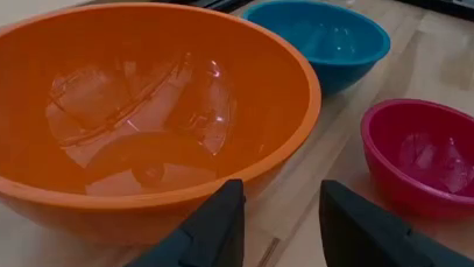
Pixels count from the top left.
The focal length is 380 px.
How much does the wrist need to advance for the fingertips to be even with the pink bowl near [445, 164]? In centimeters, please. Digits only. 18
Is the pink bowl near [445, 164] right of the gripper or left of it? right
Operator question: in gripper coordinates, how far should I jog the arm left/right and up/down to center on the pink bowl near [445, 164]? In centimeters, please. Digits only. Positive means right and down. (14, 7)
